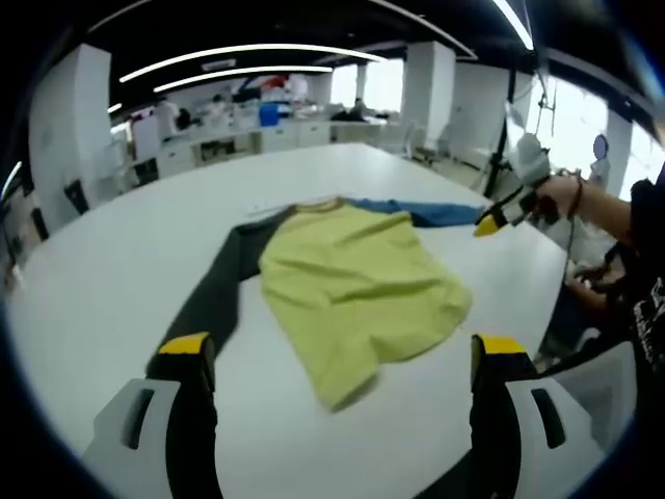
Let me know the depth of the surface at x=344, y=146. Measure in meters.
About 1.103 m from the camera.
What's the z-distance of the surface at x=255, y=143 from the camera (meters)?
I'd estimate 2.321 m.
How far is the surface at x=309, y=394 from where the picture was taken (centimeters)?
About 19.0 cm.
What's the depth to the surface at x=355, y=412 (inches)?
It's 6.9 in away.
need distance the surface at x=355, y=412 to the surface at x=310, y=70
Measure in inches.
I get 278.3 in.
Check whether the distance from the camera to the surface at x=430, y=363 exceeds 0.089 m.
yes
